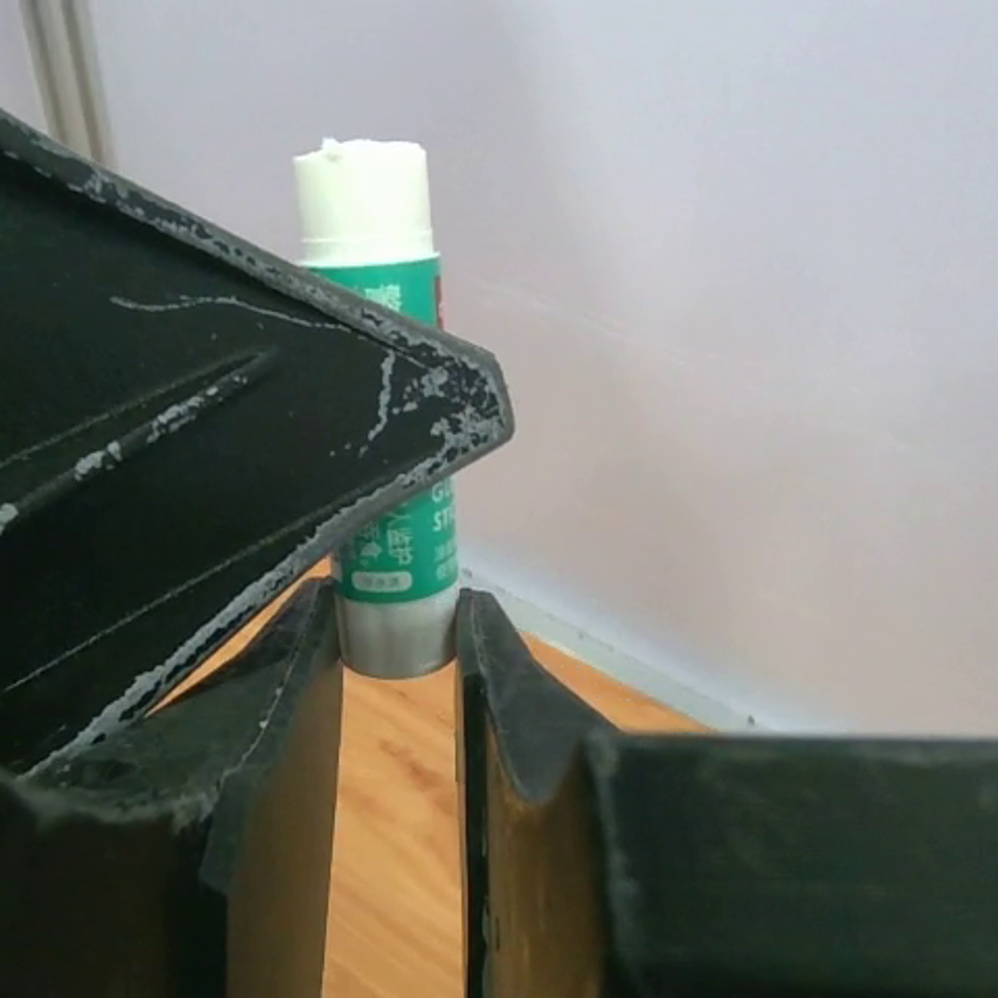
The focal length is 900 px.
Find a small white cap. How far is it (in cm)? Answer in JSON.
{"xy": [358, 177], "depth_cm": 11.1}
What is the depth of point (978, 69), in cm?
34.6
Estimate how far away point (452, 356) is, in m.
0.116
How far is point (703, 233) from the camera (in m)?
0.442
